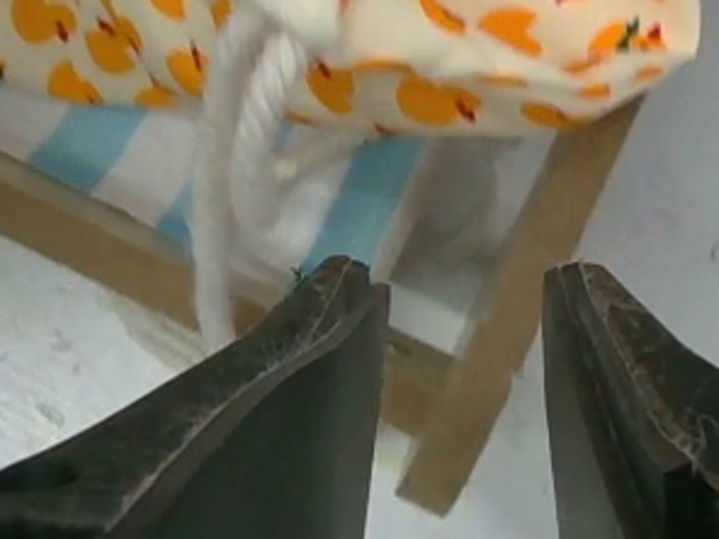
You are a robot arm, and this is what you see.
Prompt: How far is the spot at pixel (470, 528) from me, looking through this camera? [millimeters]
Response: 368 mm

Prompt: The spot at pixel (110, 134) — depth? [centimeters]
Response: 29.1 cm

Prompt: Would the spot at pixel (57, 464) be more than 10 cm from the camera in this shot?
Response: Nope

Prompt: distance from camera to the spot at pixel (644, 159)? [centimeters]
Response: 36.7 cm

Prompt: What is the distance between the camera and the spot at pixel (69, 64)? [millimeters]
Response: 276 mm

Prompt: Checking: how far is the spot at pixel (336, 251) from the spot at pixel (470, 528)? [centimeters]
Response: 13.6 cm

